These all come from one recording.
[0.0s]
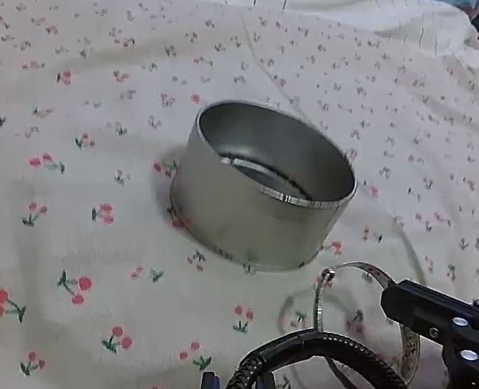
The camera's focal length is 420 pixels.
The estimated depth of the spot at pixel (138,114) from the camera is 28.0cm.
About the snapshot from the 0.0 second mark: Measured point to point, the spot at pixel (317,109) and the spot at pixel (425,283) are 19.0cm apart.
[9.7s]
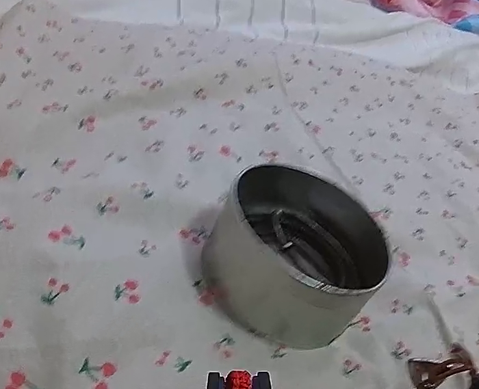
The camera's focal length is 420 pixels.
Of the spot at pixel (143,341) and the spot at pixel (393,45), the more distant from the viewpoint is the spot at pixel (393,45).
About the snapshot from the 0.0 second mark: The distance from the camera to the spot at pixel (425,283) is 25.4cm.
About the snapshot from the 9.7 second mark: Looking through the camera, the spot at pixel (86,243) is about 19.6cm away.
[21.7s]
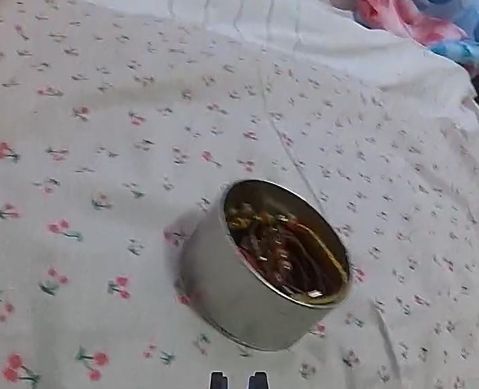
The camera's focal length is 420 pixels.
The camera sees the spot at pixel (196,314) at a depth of 22.4cm.
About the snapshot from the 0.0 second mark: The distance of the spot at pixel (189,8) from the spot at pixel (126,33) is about 12.2cm.
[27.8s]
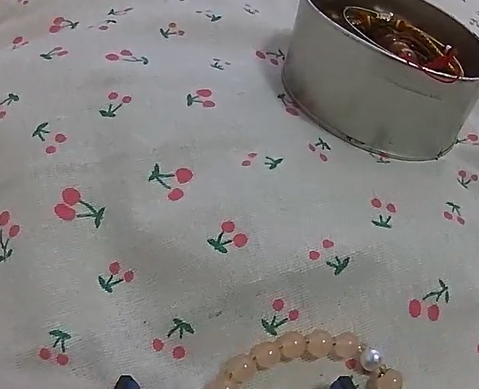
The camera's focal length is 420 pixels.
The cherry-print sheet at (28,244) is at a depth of 13.2cm.
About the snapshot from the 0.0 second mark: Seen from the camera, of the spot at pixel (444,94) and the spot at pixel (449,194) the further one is the spot at pixel (444,94).
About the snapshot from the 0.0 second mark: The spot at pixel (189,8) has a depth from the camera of 44.9cm.
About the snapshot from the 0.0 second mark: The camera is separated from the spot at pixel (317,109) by 37.9cm.
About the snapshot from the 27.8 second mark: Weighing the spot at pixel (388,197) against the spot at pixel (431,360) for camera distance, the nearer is the spot at pixel (431,360).
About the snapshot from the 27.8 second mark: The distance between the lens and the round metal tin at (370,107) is 16.7cm.
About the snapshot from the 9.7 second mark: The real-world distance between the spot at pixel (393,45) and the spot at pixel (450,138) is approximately 27.8cm.
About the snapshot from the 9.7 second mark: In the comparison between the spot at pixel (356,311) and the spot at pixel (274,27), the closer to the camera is the spot at pixel (356,311).
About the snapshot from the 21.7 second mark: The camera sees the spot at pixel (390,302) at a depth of 30.9cm.
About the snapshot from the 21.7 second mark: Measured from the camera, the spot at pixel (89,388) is 16.2cm away.
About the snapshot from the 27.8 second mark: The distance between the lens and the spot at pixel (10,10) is 23.4cm.
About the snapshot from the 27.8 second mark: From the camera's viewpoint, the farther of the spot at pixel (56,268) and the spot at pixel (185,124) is the spot at pixel (185,124).
